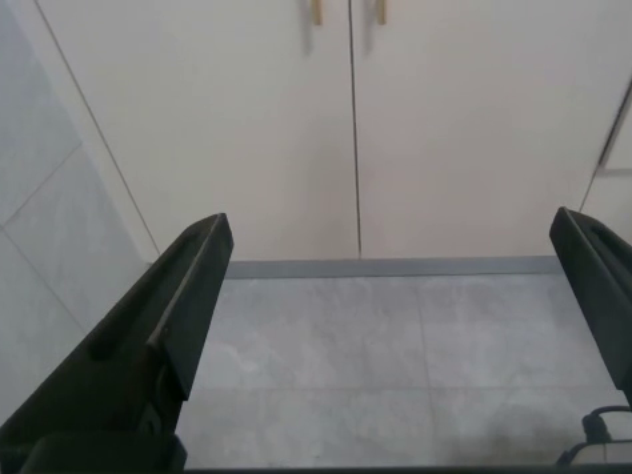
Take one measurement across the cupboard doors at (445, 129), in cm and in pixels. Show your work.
Actual size ≈ 40.8 cm
Endpoints: (356, 129), (608, 129)
Apparent size = 608 - 356 = 252 px
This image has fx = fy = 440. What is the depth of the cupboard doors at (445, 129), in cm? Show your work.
Distance = focal length × actual size / apparent size = 440 × 40.8 / 252 = 71.2 cm
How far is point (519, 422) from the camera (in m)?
0.76
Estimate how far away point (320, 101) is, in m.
0.66
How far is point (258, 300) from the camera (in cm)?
97.9
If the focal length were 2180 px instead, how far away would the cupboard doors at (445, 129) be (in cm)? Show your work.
Distance = focal length × actual size / apparent size = 2180 × 40.8 / 252 = 353.0 cm
